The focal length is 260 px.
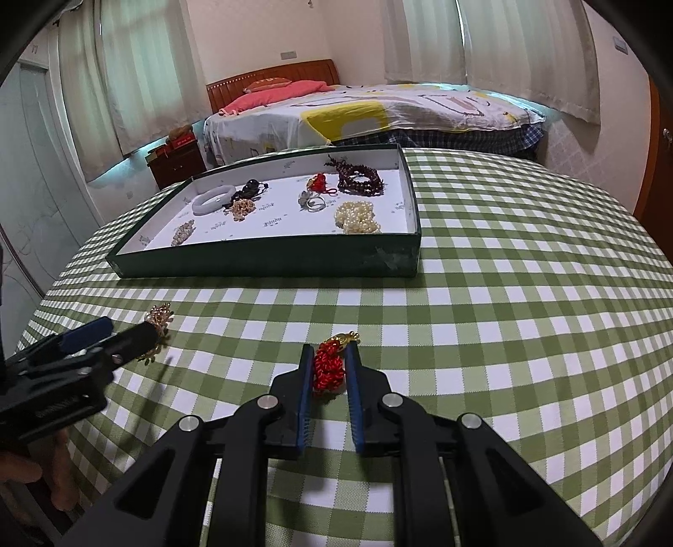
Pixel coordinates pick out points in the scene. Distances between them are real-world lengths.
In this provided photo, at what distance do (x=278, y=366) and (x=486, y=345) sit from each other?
118 mm

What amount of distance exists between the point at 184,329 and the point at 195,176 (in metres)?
0.310

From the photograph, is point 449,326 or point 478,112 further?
point 478,112

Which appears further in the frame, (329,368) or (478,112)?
(478,112)

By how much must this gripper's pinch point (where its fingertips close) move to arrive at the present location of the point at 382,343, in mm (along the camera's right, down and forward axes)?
(29, -7, 8)

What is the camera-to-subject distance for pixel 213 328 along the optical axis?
0.164 m

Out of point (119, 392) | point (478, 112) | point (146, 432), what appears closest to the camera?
point (146, 432)

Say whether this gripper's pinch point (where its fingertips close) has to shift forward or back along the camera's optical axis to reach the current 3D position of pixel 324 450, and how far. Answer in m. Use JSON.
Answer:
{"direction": "back", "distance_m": 0.028}

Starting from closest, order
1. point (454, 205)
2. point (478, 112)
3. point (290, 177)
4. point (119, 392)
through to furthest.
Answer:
point (119, 392)
point (454, 205)
point (290, 177)
point (478, 112)

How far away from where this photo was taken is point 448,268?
6.62 inches

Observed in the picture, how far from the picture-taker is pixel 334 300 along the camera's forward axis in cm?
16.5

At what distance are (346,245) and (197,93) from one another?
8.156 ft

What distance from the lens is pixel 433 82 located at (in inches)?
49.29

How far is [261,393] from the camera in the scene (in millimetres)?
127

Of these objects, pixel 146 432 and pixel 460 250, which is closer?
pixel 146 432

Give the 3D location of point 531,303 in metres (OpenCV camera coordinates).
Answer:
(0.136, 0.009, 0.133)

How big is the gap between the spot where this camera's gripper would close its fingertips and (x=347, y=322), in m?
0.030

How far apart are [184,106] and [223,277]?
2.436m

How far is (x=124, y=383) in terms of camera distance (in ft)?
0.454

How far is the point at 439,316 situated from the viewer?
142mm

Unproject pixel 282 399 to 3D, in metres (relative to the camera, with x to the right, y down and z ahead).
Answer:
(-0.015, 0.036, 0.078)

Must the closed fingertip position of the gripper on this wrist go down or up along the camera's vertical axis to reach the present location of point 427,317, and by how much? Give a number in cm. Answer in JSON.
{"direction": "up", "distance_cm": 2.0}

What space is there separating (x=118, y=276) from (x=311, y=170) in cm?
29.0

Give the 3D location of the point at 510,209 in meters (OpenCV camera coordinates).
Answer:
(0.192, -0.084, 0.212)

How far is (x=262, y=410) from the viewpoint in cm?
7.0

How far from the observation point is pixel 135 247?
0.868ft

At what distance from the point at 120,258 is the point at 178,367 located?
164 mm
